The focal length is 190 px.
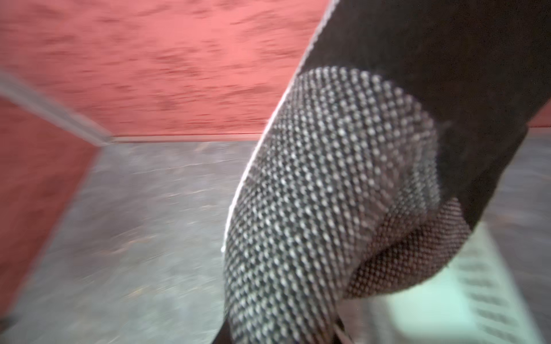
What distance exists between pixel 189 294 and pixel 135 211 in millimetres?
280

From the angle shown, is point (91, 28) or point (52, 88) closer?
point (91, 28)

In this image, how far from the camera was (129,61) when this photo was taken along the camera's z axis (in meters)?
0.35

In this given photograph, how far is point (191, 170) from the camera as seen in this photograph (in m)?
0.52

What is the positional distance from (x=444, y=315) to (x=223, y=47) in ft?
1.51

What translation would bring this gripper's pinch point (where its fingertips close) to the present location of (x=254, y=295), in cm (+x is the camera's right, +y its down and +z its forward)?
(-0.5, -2.1, -4.6)

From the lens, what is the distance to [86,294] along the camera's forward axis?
1.491ft

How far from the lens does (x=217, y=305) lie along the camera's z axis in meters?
0.35

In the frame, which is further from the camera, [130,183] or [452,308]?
[130,183]

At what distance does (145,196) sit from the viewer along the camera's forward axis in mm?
534

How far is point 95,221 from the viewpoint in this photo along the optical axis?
554mm

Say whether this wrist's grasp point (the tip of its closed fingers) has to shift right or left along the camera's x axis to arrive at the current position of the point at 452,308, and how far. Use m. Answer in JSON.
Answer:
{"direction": "right", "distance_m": 0.234}

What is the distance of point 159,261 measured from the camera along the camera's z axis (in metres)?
0.43

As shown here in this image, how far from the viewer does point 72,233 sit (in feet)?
1.85

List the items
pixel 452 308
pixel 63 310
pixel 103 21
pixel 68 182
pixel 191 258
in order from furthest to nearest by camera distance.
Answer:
pixel 68 182 → pixel 63 310 → pixel 191 258 → pixel 103 21 → pixel 452 308

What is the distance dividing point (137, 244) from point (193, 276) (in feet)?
0.62

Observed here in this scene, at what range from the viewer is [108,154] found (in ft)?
2.25

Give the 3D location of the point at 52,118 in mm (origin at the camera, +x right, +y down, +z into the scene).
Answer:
(-683, -150, 597)

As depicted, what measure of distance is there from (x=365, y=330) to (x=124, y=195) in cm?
64.9

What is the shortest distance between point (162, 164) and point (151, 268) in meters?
0.27

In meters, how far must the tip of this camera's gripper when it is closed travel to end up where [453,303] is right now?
0.31

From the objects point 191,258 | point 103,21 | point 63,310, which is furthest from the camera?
point 63,310

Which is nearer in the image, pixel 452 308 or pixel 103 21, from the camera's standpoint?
pixel 452 308

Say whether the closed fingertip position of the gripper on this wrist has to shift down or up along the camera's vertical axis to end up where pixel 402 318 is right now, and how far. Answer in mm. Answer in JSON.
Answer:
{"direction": "down", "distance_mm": 137}

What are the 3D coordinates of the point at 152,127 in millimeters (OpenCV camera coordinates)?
(-345, -116, 558)

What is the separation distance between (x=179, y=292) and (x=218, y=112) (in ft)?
1.17

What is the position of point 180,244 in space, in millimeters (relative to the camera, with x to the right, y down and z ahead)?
(-206, 156, 431)
